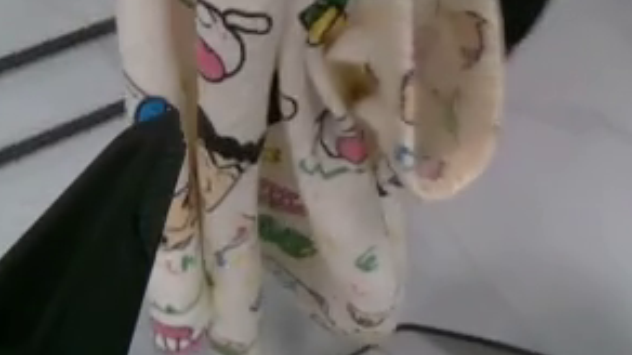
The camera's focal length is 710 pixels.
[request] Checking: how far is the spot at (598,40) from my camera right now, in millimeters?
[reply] Roughly 1151 millimeters from the viewpoint.
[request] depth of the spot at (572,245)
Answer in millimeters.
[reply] Roughly 963 millimeters.
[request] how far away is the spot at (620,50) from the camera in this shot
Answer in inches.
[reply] I'd estimate 44.9 inches.
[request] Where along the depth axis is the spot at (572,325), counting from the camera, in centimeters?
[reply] Estimated at 90.8 centimeters.
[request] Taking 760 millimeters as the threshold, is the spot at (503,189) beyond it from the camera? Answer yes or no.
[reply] yes
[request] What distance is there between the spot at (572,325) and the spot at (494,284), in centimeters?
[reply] approx 11.6 centimeters
